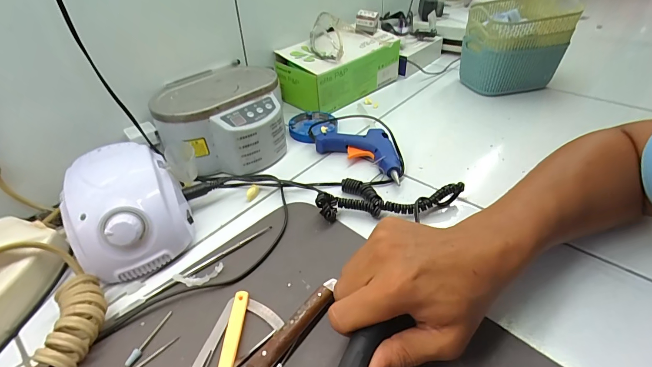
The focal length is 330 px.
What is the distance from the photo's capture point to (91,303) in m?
0.279

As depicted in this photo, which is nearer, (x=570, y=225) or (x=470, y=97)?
(x=570, y=225)

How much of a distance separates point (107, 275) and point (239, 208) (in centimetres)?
14.8

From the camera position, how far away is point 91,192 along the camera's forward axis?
1.031 feet

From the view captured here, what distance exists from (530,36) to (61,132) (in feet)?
2.338

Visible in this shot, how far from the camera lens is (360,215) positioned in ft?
1.263

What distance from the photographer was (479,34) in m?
0.587

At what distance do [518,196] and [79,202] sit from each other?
1.348 ft

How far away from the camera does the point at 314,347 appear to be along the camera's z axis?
0.876 feet

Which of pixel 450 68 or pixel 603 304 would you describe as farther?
pixel 450 68

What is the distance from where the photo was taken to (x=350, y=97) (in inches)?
23.97

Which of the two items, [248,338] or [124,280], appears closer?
[248,338]

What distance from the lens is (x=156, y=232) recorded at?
321mm

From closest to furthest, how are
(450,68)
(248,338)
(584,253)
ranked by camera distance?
(248,338) < (584,253) < (450,68)

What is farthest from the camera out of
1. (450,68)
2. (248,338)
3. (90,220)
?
(450,68)

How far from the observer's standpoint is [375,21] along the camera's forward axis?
647 mm

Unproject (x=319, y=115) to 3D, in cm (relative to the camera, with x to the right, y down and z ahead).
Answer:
(-1.1, -11.4, 55.8)

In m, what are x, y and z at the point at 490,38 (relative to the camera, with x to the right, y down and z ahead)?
(0.278, -0.245, 0.564)

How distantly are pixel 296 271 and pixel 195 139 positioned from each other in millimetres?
214

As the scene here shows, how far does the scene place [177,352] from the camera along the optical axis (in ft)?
0.885

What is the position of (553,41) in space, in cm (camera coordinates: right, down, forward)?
(39.3, -24.5, 57.7)

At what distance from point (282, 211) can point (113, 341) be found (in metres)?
0.196

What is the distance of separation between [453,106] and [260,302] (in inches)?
20.37
